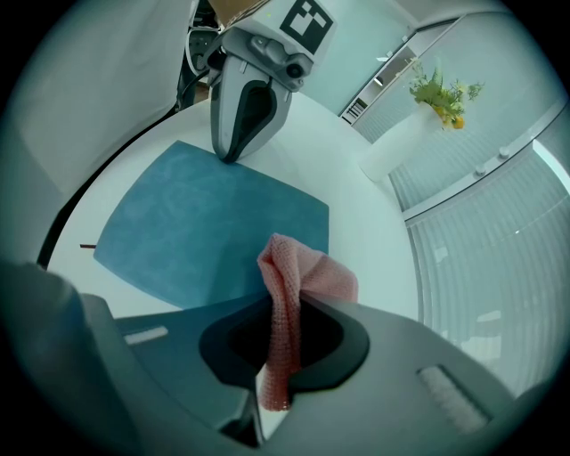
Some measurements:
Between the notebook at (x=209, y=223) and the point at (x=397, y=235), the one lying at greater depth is the point at (x=397, y=235).
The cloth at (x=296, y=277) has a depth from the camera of 10 centimeters.
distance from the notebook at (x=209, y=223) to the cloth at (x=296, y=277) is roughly 8 centimeters
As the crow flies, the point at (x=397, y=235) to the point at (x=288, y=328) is 32 centimeters.
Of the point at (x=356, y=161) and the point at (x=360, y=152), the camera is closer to the point at (x=356, y=161).
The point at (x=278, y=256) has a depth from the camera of 10 centimeters.
